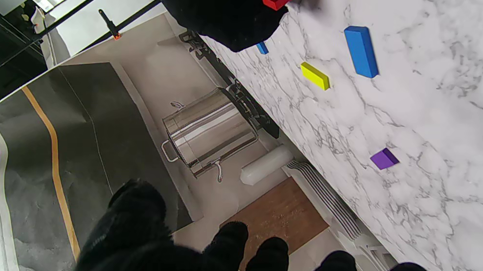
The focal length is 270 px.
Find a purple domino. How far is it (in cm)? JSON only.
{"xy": [385, 159], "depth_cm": 30.3}
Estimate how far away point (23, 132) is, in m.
0.966
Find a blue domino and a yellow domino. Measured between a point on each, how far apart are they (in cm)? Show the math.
Blue domino: at (361, 50), depth ≈ 21.3 cm
Yellow domino: at (314, 76), depth ≈ 32.1 cm
Gap across the image ≈ 1.1 cm
Depth gap = 32.1 - 21.3 = 10.8 cm
Straight-line distance = sqrt(gap across the image^2 + depth gap^2) = sqrt(1.1^2 + 10.8^2) = 10.9 cm
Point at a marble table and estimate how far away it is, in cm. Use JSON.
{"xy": [453, 113], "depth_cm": 18.0}
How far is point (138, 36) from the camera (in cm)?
105.8
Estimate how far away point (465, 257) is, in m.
0.297
